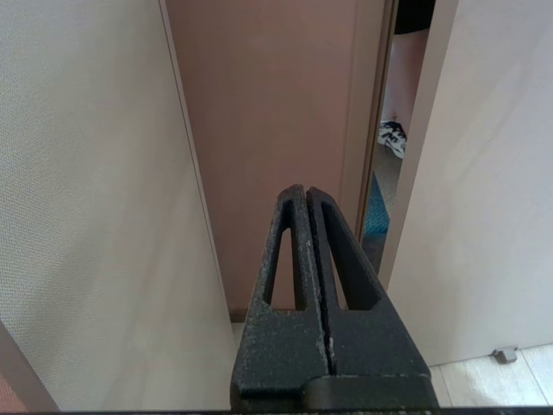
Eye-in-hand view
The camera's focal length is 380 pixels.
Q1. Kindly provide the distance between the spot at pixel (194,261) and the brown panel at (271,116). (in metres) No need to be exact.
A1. 0.25 m

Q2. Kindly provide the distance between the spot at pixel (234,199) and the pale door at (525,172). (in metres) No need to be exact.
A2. 0.47 m

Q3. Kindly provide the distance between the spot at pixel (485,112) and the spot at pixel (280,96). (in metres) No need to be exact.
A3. 0.28 m

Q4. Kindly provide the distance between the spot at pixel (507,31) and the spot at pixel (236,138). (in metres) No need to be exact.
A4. 0.39 m

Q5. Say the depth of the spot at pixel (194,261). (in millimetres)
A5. 572 mm

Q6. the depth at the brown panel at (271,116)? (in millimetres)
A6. 587 mm

